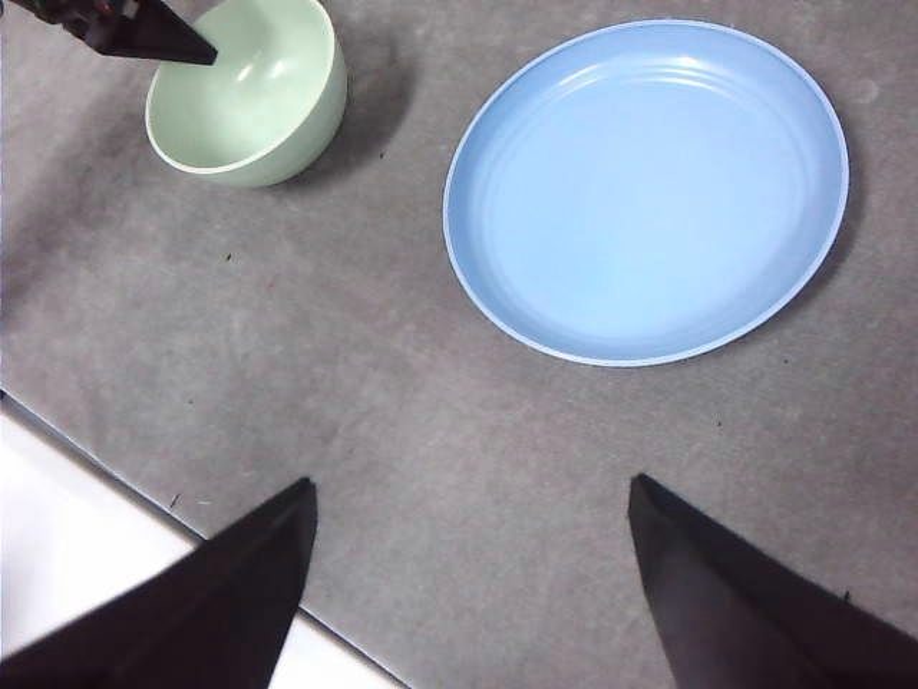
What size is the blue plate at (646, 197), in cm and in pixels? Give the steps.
True size ≈ 19.8 cm
Opposite edges: (463, 284), (828, 101)
Size in the image = √((828 − 463)² + (284 − 101)²) = 408 px
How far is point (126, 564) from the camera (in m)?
0.377
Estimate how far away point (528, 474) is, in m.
0.325
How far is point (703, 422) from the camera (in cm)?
30.7
